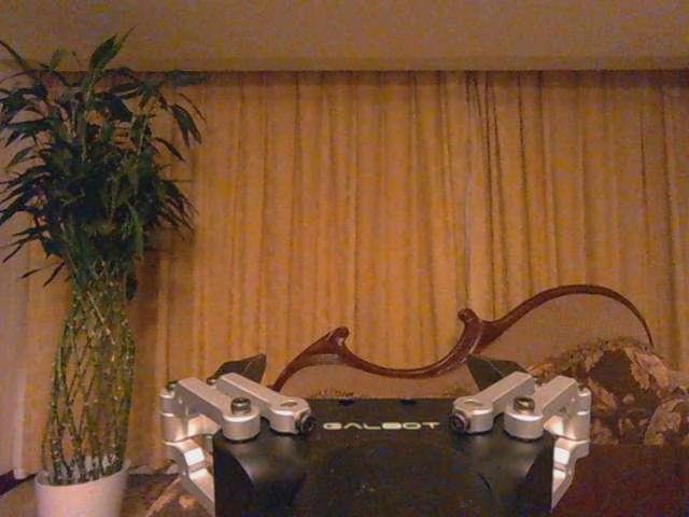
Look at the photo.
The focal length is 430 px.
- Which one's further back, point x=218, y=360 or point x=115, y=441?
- Point x=218, y=360.
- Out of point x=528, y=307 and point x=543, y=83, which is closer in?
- Point x=528, y=307.
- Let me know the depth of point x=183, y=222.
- 199 centimeters.
